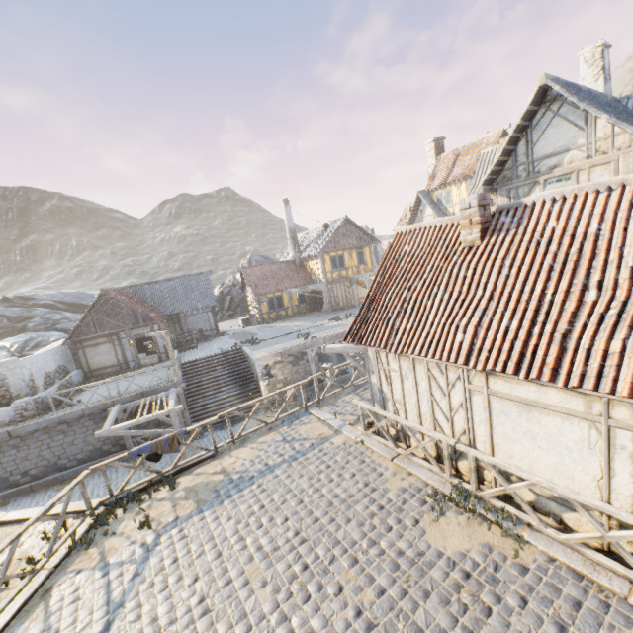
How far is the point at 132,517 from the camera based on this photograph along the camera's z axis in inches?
317

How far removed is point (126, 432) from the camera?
574 inches

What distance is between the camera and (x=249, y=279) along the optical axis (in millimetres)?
32094

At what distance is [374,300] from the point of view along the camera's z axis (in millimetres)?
9672

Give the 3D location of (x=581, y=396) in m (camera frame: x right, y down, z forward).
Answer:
(4.14, 1.25, 4.95)

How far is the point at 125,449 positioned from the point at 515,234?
2049cm

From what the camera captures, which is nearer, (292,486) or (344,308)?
(292,486)

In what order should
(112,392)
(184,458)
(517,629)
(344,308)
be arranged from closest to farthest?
1. (517,629)
2. (184,458)
3. (112,392)
4. (344,308)

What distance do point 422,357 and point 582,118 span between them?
1023 centimetres

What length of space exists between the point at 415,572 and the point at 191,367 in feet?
64.6

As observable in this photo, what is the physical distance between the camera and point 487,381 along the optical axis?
20.3 ft

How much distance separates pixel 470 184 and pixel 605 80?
12772 millimetres

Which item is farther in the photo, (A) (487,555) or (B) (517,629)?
(A) (487,555)

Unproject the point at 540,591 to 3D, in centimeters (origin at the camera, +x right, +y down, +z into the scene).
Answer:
(345, 424, 488)

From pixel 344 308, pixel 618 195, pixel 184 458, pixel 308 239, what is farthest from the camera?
pixel 308 239

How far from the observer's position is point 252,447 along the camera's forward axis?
33.6ft

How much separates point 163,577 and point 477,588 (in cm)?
577

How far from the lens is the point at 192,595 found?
5.79 metres

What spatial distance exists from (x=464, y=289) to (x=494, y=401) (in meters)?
2.59

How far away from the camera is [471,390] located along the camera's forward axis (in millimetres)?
6559

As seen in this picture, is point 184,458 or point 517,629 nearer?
point 517,629

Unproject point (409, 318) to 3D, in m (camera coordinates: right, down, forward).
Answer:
(2.42, 0.06, 8.19)

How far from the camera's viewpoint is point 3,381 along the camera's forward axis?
53.6 ft
